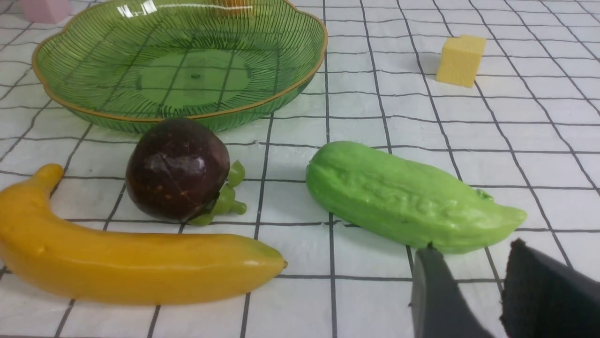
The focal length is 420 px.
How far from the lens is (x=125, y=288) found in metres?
0.218

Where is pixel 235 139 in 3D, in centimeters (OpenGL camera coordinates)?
(-5.9, 3.0, -34.1)

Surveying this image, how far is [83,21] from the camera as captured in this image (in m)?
0.400

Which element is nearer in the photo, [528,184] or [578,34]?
[528,184]

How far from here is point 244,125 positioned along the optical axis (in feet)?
1.161

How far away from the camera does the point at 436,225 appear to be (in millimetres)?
236

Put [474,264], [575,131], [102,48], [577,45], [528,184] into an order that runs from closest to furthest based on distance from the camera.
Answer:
1. [474,264]
2. [528,184]
3. [575,131]
4. [102,48]
5. [577,45]

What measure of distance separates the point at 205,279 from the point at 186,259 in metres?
0.014

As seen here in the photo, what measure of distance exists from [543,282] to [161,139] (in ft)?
0.687

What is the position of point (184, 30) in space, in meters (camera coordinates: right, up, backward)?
(-0.132, 0.156, -0.454)

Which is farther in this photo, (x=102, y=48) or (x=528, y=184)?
(x=102, y=48)

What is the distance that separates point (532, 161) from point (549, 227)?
0.066 m

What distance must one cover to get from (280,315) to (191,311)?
0.048m

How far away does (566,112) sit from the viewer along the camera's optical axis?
37.4 cm

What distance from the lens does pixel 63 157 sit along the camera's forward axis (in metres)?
0.321

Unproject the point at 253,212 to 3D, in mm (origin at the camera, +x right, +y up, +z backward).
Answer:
(-37, -24, -286)

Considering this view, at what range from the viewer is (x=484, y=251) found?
0.266 meters

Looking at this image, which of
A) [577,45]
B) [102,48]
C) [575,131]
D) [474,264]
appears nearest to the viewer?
[474,264]

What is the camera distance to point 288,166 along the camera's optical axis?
0.319m

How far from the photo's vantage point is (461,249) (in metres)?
0.244

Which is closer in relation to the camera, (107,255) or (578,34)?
(107,255)

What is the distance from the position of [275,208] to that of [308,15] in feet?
0.720

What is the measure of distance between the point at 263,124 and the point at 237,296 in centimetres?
16.1
